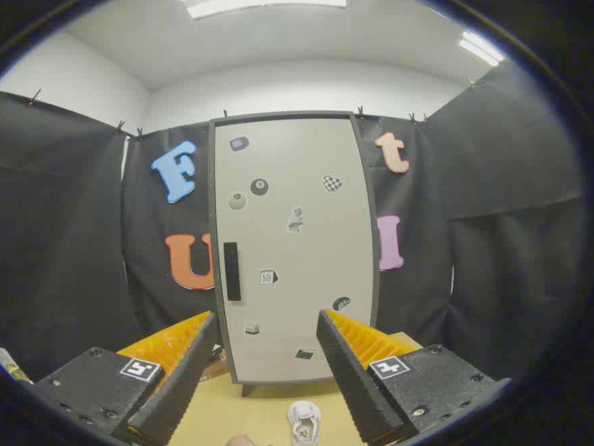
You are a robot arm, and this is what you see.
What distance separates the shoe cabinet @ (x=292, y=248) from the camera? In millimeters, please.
478 millimeters
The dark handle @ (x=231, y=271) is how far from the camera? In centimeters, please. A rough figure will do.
46 centimeters
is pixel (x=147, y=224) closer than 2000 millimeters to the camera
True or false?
true
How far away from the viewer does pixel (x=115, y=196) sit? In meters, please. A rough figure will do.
0.98 meters
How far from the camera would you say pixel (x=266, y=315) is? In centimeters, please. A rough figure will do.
47 centimeters
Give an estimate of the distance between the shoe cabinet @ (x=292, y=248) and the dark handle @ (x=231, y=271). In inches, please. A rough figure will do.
6 inches
